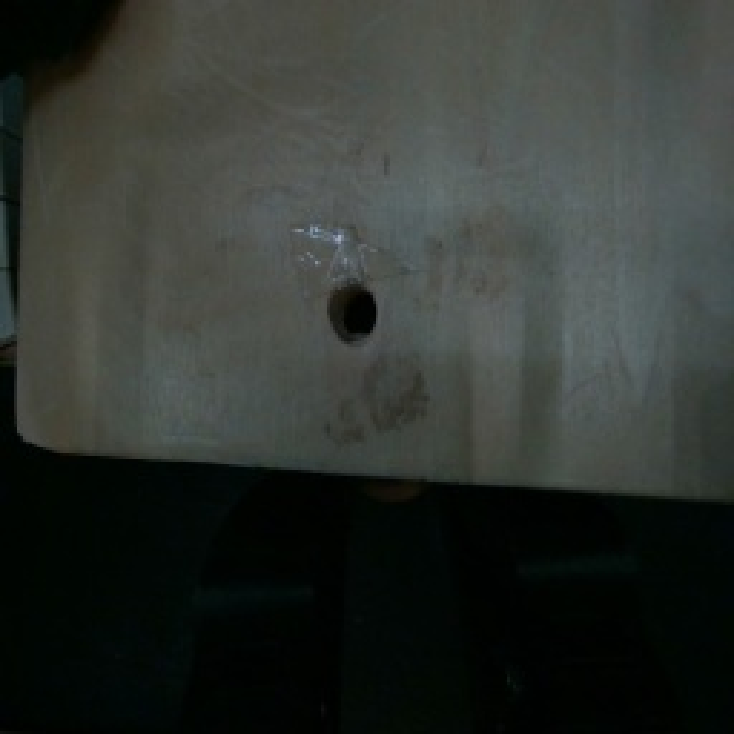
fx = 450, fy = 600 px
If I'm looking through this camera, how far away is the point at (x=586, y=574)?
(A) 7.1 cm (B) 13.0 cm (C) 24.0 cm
A

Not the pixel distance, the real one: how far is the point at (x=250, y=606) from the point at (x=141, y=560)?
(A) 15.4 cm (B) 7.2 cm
A

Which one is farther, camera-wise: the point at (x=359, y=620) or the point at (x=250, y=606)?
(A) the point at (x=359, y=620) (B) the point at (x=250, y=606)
A

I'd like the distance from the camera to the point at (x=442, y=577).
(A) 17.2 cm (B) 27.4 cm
A

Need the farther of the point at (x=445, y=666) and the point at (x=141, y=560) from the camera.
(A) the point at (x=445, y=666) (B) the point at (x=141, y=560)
B

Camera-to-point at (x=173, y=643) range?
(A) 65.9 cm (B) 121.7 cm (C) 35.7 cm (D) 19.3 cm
D

